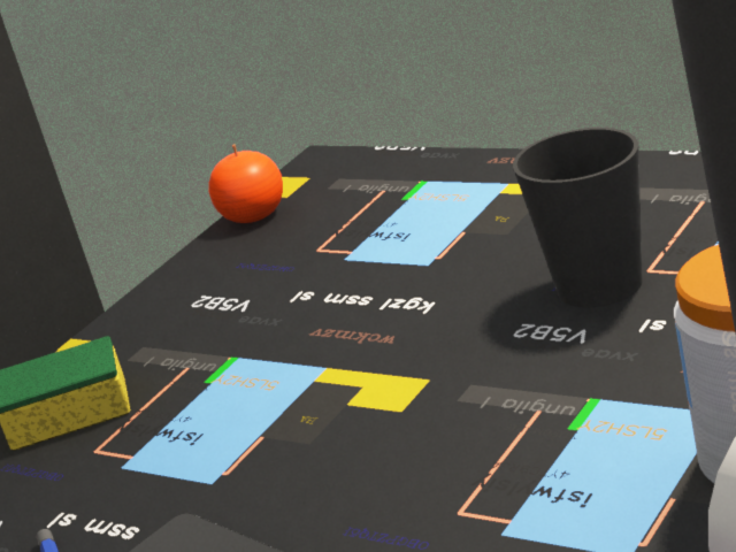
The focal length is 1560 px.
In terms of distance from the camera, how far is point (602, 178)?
998 millimetres

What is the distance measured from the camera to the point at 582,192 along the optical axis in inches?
39.42

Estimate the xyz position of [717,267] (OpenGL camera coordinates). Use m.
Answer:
(0.182, 0.004, -0.816)

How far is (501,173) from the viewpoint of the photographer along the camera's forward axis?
4.213ft

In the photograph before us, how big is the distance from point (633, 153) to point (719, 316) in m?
0.250

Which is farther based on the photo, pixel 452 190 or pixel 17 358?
pixel 17 358

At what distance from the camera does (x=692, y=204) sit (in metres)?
1.154

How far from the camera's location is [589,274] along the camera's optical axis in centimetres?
103.7

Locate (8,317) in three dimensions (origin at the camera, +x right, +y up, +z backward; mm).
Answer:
(-375, -44, -1620)

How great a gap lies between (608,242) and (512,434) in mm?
161

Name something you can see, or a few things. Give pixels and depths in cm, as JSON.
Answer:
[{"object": "sponge", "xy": [60, 393], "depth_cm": 105.1}, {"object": "cup", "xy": [585, 212], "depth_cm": 101.0}]

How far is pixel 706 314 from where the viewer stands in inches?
31.01

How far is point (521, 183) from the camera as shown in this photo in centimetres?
102.6

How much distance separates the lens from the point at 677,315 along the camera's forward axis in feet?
2.685

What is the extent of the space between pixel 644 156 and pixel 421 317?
268 millimetres

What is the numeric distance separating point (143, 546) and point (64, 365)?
0.686ft

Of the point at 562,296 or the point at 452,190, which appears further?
the point at 452,190
